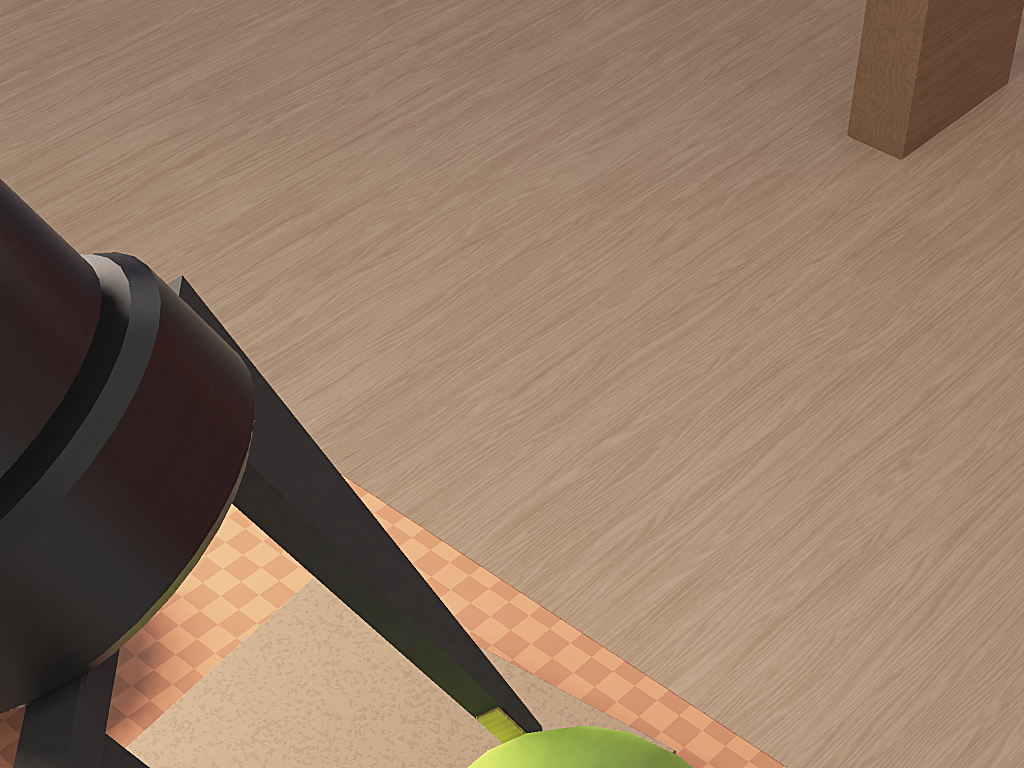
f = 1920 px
quick check: point (100, 506) or point (508, 143) closer to cam?
I'd say point (100, 506).
Depth to point (310, 428), please. [meters] Round it.
Estimated at 2.4 m.
Give the depth of point (42, 106) relative to the camera. [meters] Round it.
Point (42, 106) sits about 2.9 m away.
Estimate the camera's range to point (364, 103). [meters] Round it.
Around 3.0 m.
What distance is point (273, 3) from the camera at, in meters? Round it.
Somewhere near 3.2 m.
